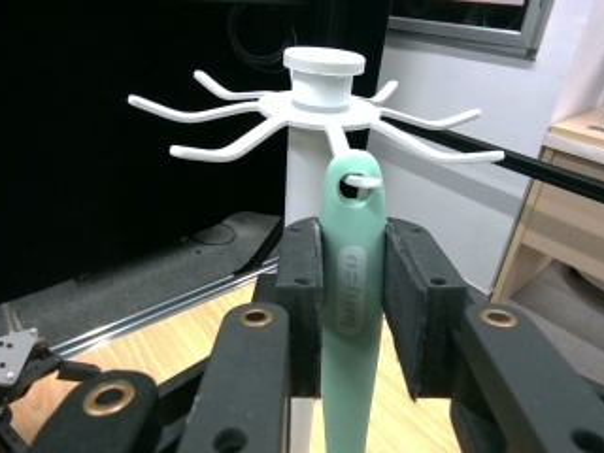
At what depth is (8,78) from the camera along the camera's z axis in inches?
43.05

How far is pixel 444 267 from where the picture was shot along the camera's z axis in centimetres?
8.0

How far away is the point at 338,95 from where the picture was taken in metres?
0.12

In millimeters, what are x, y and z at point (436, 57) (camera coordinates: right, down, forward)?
(482, -602, 1439)

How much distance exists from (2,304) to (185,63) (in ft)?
3.33

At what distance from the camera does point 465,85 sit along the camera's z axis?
1386 mm

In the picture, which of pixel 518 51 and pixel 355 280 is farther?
pixel 518 51

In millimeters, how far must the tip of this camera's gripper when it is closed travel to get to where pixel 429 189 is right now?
1620

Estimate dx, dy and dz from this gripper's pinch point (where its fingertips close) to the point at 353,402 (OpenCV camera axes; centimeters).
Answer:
(0.4, 5.2, 2.3)

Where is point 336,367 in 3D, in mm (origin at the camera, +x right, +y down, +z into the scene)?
(11, 43, 126)

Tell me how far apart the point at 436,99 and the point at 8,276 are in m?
1.57

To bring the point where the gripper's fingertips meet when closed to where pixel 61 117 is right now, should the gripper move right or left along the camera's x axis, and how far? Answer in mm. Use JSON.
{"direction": "left", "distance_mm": 716}

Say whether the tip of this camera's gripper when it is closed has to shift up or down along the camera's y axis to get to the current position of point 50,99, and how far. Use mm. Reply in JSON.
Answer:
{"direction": "up", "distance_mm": 367}

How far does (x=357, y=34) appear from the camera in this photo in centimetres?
139.0

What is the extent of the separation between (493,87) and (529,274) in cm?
84.7

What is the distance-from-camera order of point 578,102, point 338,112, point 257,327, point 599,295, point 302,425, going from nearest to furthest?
point 257,327 < point 338,112 < point 302,425 < point 578,102 < point 599,295

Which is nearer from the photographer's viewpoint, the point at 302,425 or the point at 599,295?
the point at 302,425

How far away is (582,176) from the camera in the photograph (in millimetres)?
930

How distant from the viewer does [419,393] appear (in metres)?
0.08

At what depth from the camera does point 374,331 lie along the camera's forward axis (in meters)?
0.12

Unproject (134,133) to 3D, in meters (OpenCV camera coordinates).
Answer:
(-0.557, -0.313, 1.391)

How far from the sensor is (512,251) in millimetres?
1467

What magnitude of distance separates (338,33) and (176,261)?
1122 millimetres

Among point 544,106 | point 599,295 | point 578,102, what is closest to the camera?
point 544,106

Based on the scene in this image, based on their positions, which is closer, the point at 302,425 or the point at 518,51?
the point at 302,425

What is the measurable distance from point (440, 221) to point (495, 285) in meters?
0.32

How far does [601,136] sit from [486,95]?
0.36m
